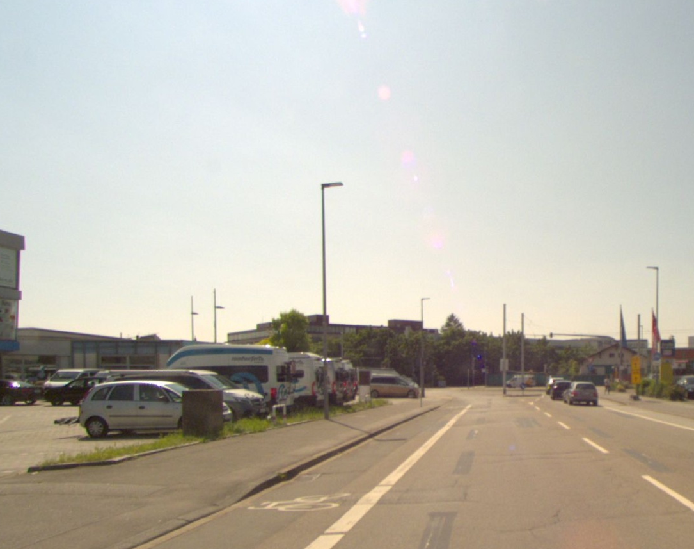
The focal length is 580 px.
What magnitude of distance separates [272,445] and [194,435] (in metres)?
1.85

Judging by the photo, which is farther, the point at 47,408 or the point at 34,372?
the point at 34,372

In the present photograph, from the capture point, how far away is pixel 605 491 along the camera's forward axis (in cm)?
745

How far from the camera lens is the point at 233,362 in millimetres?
23323

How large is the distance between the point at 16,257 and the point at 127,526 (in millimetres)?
42435

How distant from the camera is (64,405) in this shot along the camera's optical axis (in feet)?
122

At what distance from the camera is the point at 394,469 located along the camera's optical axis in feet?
36.5

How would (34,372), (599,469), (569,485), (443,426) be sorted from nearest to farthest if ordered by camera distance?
(569,485)
(599,469)
(443,426)
(34,372)

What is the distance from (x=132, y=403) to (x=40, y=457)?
4075 mm

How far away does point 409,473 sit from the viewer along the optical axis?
1047 cm

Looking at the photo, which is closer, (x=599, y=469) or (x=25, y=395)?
(x=599, y=469)

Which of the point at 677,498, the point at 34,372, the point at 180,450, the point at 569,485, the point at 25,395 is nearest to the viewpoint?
the point at 677,498

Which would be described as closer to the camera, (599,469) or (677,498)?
(677,498)

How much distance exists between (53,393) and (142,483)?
98.8ft

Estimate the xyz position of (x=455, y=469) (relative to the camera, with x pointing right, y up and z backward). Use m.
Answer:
(2.05, -3.64, -10.45)

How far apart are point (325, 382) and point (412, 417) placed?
16.3 feet

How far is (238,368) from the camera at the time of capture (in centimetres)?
2306

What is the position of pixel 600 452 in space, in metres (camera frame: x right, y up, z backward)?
(5.53, -3.78, -11.45)

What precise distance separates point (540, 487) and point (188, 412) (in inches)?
387

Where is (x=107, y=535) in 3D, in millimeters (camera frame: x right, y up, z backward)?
(-2624, -2991, -7052)

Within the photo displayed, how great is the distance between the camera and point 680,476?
26.4 feet

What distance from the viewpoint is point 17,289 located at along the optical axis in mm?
45427

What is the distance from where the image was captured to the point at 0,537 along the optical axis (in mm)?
7083
